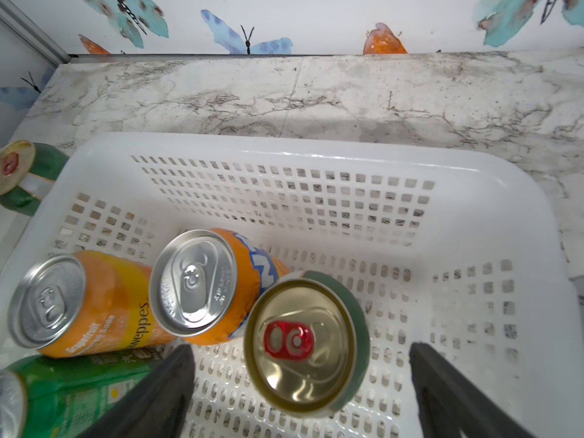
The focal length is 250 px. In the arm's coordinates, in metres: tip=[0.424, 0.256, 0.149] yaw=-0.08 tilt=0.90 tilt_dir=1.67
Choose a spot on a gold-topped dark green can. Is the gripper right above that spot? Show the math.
Gold-topped dark green can: at (302, 383)
Going straight down, the gripper lands at: (306, 358)
Offset right in the picture ~ -0.002 m
Offset up in the picture ~ -0.009 m
Picture right, in the arm's axes = (cos(yaw), sin(yaw)) = (cos(-0.08), sin(-0.08)) = (0.997, -0.080)
Picture up, in the arm's axes = (-sin(yaw), cos(yaw)) = (0.080, 0.997)
Move = offset right * picture right + offset up * picture up = -0.002 * (0.997, -0.080) + (-0.009) * (0.080, 0.997) = (-0.003, -0.009) m
Goal = tip + move = (0.424, 0.256) + (-0.003, -0.009) = (0.421, 0.247) m
Distance to move = sqrt((-0.003)**2 + (-0.009)**2) = 0.009 m
Lined up (within 0.02 m)? 0.009 < 0.02, so yes
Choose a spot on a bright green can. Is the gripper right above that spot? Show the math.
Bright green can: at (53, 399)
Going straight down, the gripper lands at: (306, 358)
Offset right in the picture ~ -0.150 m
Offset up in the picture ~ -0.023 m
Picture right, in the arm's axes = (cos(yaw), sin(yaw)) = (cos(-0.08), sin(-0.08)) = (0.997, -0.080)
Picture up, in the arm's axes = (-sin(yaw), cos(yaw)) = (0.080, 0.997)
Move = offset right * picture right + offset up * picture up = -0.150 * (0.997, -0.080) + (-0.023) * (0.080, 0.997) = (-0.151, -0.011) m
Goal = tip + move = (0.424, 0.256) + (-0.151, -0.011) = (0.273, 0.245) m
Distance to move = sqrt((-0.151)**2 + (-0.011)**2) = 0.151 m
Lined up (within 0.02 m)? 0.151 >= 0.02, so no
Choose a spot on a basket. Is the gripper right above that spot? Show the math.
Basket: at (284, 151)
Going straight down, the gripper lands at: (306, 358)
Offset right in the picture ~ -0.016 m
Offset up in the picture ~ 0.117 m
Picture right, in the arm's axes = (cos(yaw), sin(yaw)) = (cos(-0.08), sin(-0.08)) = (0.997, -0.080)
Picture up, in the arm's axes = (-sin(yaw), cos(yaw)) = (0.080, 0.997)
Move = offset right * picture right + offset up * picture up = -0.016 * (0.997, -0.080) + 0.117 * (0.080, 0.997) = (-0.007, 0.118) m
Goal = tip + move = (0.424, 0.256) + (-0.007, 0.118) = (0.417, 0.374) m
Distance to move = sqrt((-0.007)**2 + 0.118**2) = 0.118 m
Lined up (within 0.02 m)? 0.118 >= 0.02, so no
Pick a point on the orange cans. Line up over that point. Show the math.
Orange cans: at (191, 283)
Going straight down, the gripper lands at: (306, 358)
Offset right in the picture ~ -0.062 m
Offset up in the picture ~ 0.032 m
Picture right, in the arm's axes = (cos(yaw), sin(yaw)) = (cos(-0.08), sin(-0.08)) = (0.997, -0.080)
Picture up, in the arm's axes = (-sin(yaw), cos(yaw)) = (0.080, 0.997)
Move = offset right * picture right + offset up * picture up = -0.062 * (0.997, -0.080) + 0.032 * (0.080, 0.997) = (-0.059, 0.037) m
Goal = tip + move = (0.424, 0.256) + (-0.059, 0.037) = (0.365, 0.293) m
Distance to move = sqrt((-0.059)**2 + 0.037**2) = 0.070 m
Already lined up (within 0.02 m)? 0.070 >= 0.02, so no
